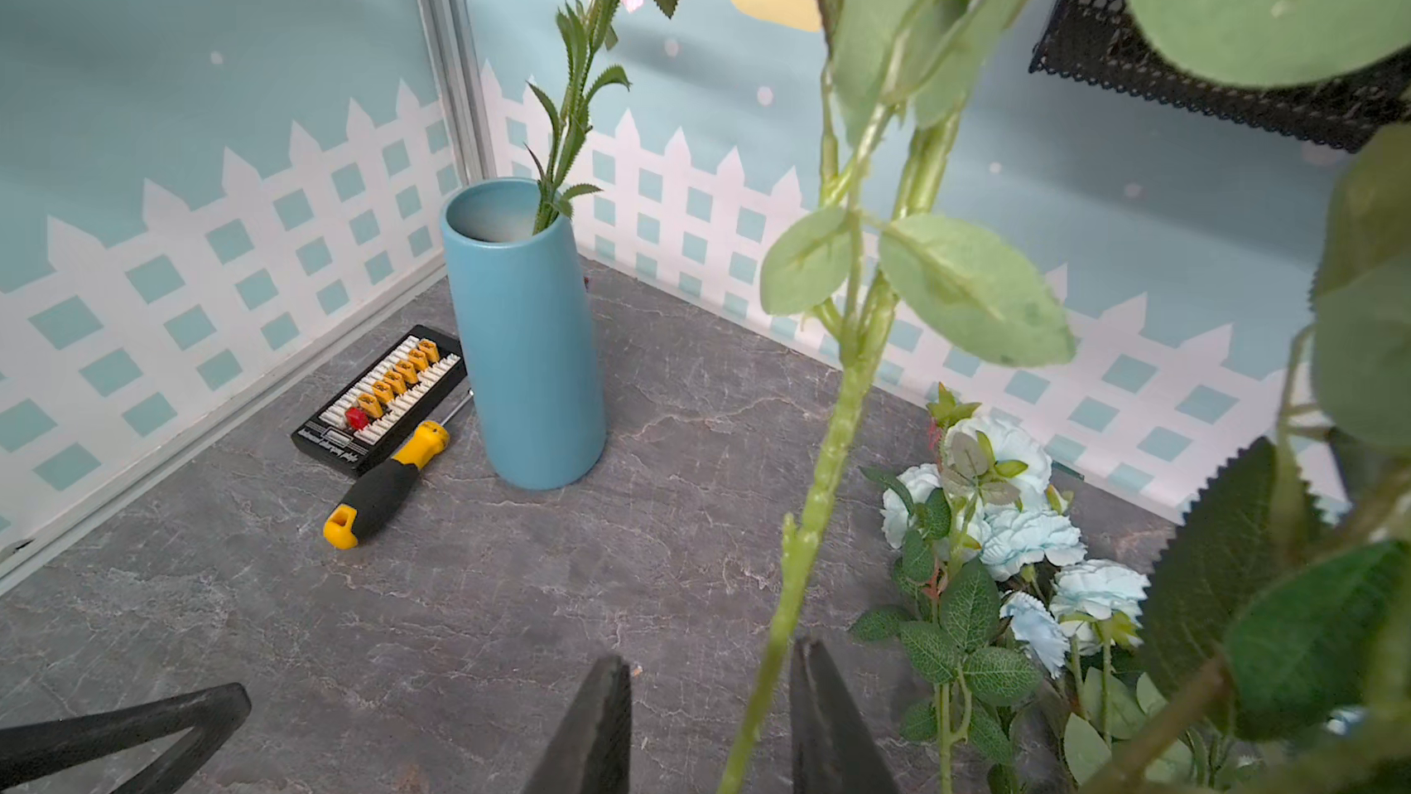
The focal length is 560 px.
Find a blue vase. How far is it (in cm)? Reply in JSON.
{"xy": [523, 316], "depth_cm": 33.8}
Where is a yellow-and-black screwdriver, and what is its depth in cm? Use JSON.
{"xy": [374, 498], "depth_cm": 40.4}
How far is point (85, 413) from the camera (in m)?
0.440
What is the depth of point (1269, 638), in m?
0.084
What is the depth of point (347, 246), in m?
0.590
